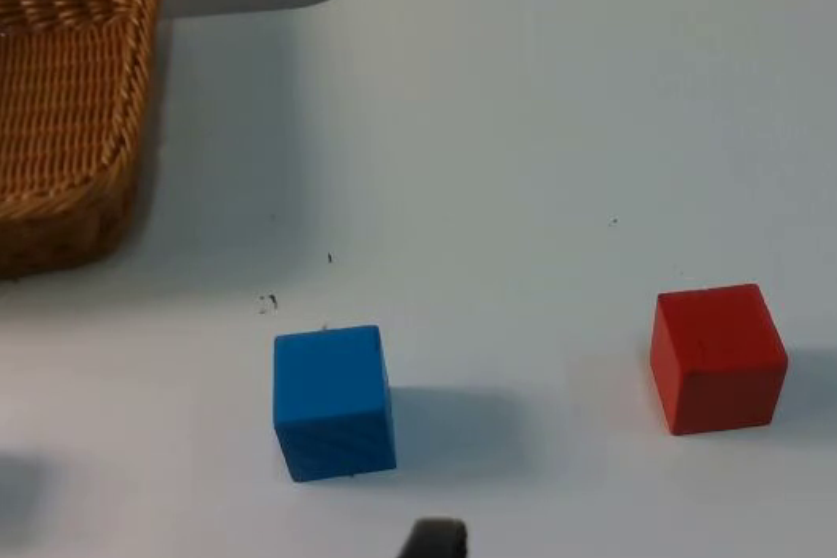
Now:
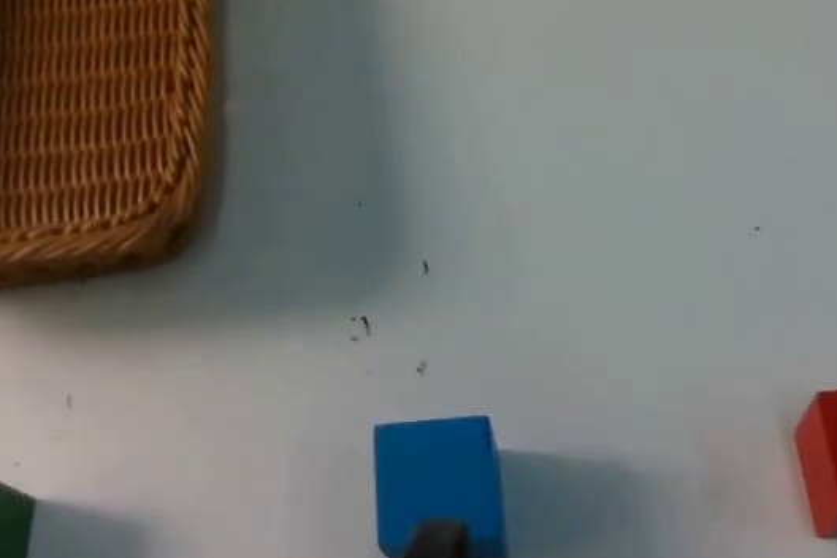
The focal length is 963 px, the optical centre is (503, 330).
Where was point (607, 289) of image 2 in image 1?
[488, 266]
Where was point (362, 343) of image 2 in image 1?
[269, 315]
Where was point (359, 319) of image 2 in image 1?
[267, 297]
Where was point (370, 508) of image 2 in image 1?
[271, 437]
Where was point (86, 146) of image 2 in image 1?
[30, 177]
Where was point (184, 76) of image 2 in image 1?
[125, 97]
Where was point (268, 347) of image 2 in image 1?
[184, 320]
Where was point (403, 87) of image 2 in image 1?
[314, 134]
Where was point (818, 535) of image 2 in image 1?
[672, 432]
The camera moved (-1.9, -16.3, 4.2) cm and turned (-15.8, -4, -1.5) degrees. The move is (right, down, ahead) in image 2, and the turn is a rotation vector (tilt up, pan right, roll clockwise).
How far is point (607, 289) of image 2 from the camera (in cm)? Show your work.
In image 1: (488, 266)
Lens distortion: small
Without the rotation = (488, 266) rotated by (15.8, 4, 1.5) degrees = (562, -13)
Parallax in y = -13 - 289 = -302 px
Pixels from centre = -13 - 330 = -343 px
Depth = (focal length * move down - pixels from centre * move ahead) / parallax = (963 * (-16.3) - (-343) * 4.2) / (-302) = (-15696.9 - (-1440.6)) / (-302) = -14256.3 / (-302) = 47.2 cm
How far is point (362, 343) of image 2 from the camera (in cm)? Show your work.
In image 1: (269, 315)
Lens distortion: small
Without the rotation = (269, 315) rotated by (15.8, 4, 1.5) degrees = (335, 38)
Parallax in y = 38 - 343 = -305 px
Pixels from centre = 38 - 330 = -292 px
Depth = (focal length * move down - pixels from centre * move ahead) / parallax = (963 * (-16.3) - (-292) * 4.2) / (-305) = (-15696.9 - (-1226.4)) / (-305) = -14470.5 / (-305) = 47.4 cm
